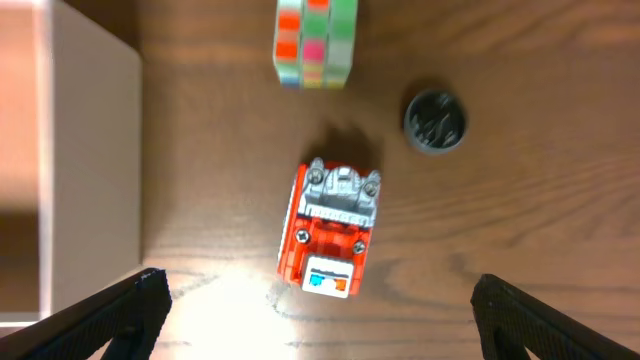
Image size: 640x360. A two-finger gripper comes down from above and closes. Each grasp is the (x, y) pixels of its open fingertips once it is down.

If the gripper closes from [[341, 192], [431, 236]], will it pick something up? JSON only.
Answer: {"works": false, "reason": "finger_hits_object"}

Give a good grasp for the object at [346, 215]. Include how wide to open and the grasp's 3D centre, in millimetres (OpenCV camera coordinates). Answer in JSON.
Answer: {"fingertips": [[276, 212], [380, 233]], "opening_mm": 80, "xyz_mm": [9, 33, 245]}

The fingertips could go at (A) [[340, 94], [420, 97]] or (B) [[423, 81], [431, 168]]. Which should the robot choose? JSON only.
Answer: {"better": "B", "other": "finger_hits_object"}

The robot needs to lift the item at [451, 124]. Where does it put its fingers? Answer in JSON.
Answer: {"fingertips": [[414, 83], [442, 164]]}

